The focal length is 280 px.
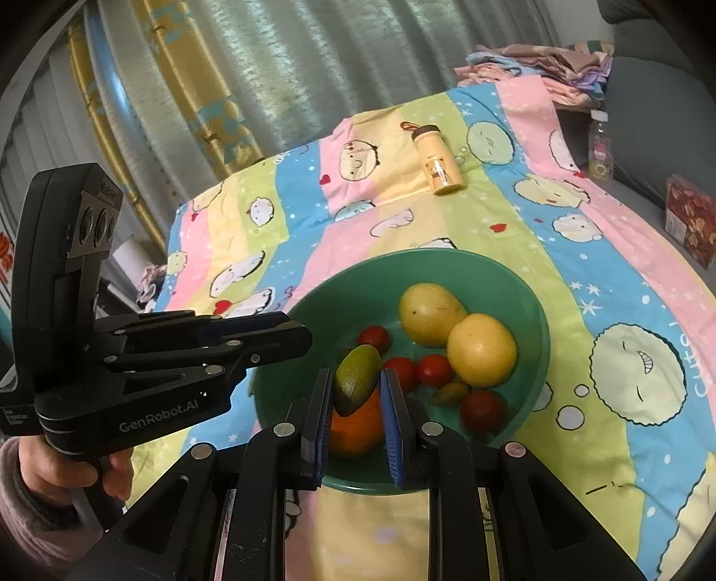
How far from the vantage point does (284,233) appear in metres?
0.656

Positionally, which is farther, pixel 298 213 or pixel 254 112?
pixel 254 112

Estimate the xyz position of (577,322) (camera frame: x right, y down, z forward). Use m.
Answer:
(0.209, 0.015, 0.199)

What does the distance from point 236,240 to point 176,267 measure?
22.7 centimetres

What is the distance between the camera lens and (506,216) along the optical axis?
0.362 m

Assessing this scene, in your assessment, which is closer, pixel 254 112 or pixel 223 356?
pixel 223 356

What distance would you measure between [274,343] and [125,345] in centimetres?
8.1

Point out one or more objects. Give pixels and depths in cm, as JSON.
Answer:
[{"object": "orange", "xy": [356, 429], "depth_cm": 17.0}, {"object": "green oval fruit", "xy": [356, 380], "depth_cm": 11.1}, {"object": "green bowl", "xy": [533, 313], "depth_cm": 15.4}, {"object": "yellow bear-print bottle", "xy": [439, 161], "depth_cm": 44.9}]

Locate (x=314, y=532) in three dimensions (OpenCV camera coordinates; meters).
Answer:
(-0.030, 0.166, 0.151)

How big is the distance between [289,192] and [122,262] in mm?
1053

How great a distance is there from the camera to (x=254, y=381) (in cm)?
18.6

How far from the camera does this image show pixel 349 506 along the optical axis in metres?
0.161

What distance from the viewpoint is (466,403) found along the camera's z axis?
177mm

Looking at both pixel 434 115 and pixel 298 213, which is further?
pixel 298 213

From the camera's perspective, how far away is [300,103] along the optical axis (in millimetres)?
816

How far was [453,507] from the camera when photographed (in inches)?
1.80

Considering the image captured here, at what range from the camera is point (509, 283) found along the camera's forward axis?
0.180m

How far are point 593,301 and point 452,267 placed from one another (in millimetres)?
163
